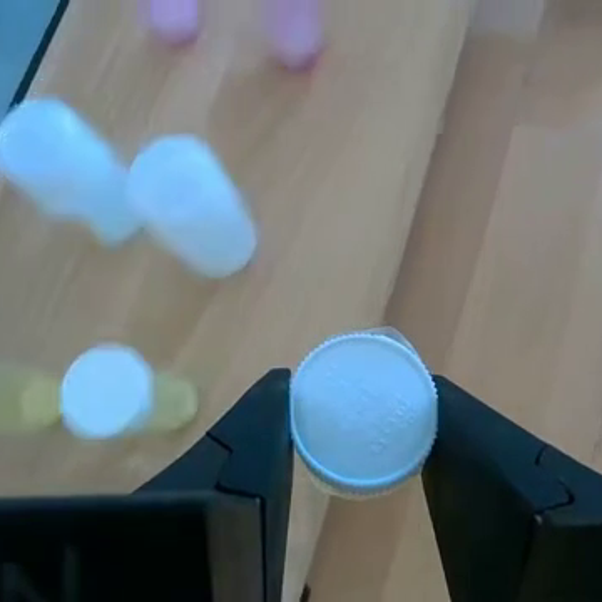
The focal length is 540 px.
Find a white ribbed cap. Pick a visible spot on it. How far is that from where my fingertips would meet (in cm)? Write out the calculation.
Where the fingertips would meet: at (365, 400), depth ~ 11.0 cm
White ribbed cap: at (107, 387), depth ~ 16.4 cm
Ahead = object depth - fingertip depth = 16.4 - 11.0 = 5.4 cm
Right of the fingertips ~ -7.3 cm
Down from the fingertips ~ 0.6 cm
Straight-line distance = sqrt(ahead**2 + right**2 + down**2) = sqrt(5.4**2 + (-7.3)**2 + 0.6**2) = 9.1 cm
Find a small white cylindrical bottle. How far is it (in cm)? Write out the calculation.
Pixel: (183, 193)
Opposite edges: (152, 234), (232, 181)
Apparent size = sqrt((232 - 152)**2 + (234 - 181)**2) = 96 px
Actual size ~ 3.3 cm
Distance from the camera = focal length * actual size / apparent size = 540 * 3.3 / 96 = 18.6 cm
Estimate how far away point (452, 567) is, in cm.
8.3
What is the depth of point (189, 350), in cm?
22.5
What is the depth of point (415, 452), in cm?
9.1
